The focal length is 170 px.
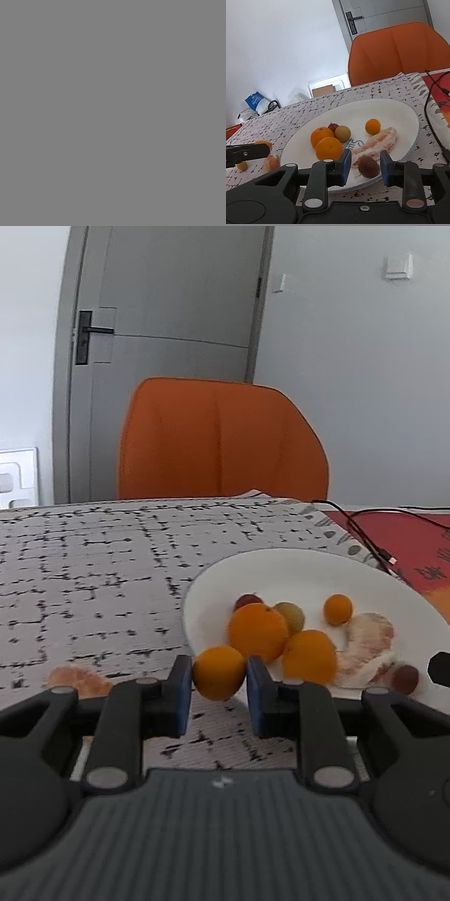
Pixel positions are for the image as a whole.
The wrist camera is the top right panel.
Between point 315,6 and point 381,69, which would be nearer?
point 381,69

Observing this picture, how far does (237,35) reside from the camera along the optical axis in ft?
5.77

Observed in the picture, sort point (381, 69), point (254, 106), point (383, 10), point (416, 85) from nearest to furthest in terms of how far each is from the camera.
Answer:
point (416, 85), point (381, 69), point (383, 10), point (254, 106)

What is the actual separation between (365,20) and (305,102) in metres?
1.27

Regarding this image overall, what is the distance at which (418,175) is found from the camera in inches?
2.87

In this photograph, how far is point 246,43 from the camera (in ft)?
5.88

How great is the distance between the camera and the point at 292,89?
195.3 centimetres

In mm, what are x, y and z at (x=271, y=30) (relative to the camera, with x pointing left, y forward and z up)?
(766, 1683, 887)

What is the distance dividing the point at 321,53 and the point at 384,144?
164.7 centimetres

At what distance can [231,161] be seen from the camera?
0.457ft

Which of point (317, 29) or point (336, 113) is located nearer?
point (336, 113)

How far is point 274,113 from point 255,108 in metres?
1.49

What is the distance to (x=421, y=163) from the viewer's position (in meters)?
0.18

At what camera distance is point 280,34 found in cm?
168.9

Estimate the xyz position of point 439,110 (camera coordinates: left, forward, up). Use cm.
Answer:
(-16.1, 24.2, 0.2)

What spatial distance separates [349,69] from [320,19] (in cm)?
115.2

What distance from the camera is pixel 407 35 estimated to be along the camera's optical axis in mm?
686
